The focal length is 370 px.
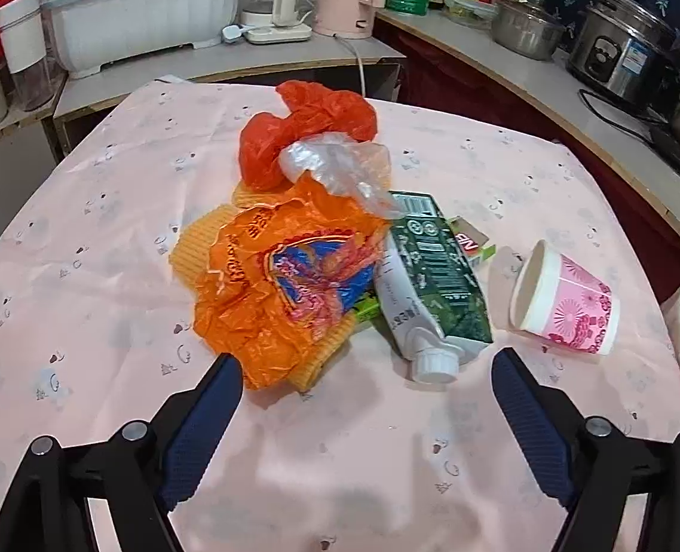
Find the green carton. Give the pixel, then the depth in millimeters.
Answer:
(431,276), 226 millimeters

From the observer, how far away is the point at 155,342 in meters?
0.221

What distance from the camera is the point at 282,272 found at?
7.76 inches

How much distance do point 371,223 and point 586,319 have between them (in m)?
0.173

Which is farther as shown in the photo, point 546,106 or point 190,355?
point 546,106

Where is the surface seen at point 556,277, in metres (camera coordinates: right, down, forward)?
(0.155, 0.003, 0.232)

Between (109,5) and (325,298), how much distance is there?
0.654 m

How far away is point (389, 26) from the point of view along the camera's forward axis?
28.38 inches

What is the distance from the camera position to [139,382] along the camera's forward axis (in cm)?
20.3

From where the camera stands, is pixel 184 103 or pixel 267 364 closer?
pixel 267 364

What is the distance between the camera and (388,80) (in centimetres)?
71.3

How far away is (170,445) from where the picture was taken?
0.072 m

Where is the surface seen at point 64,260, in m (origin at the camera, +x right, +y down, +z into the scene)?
(-0.236, -0.009, 0.250)

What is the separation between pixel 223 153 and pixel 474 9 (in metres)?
0.789

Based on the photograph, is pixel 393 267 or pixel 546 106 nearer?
pixel 393 267

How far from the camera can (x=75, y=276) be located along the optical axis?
0.795 ft

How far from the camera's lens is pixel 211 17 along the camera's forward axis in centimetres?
54.2

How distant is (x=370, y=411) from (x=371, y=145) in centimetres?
19.7

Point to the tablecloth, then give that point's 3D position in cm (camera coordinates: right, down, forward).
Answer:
[63, 282], at (-22.4, 1.0, 23.6)
